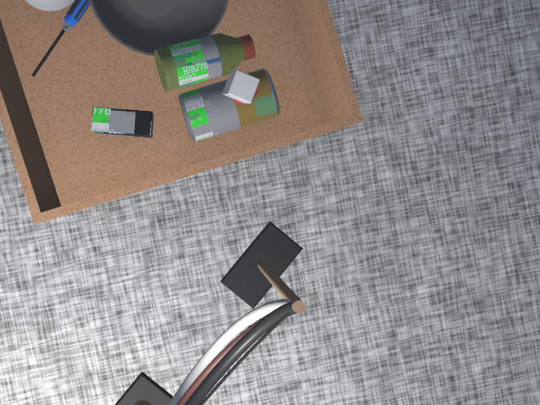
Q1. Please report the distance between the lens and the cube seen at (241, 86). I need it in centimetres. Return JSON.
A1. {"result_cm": 100.2}

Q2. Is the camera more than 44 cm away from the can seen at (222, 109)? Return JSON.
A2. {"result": true}

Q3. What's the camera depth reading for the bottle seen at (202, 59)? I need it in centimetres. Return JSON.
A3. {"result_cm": 100.4}

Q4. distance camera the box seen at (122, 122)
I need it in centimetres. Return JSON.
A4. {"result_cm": 104.8}

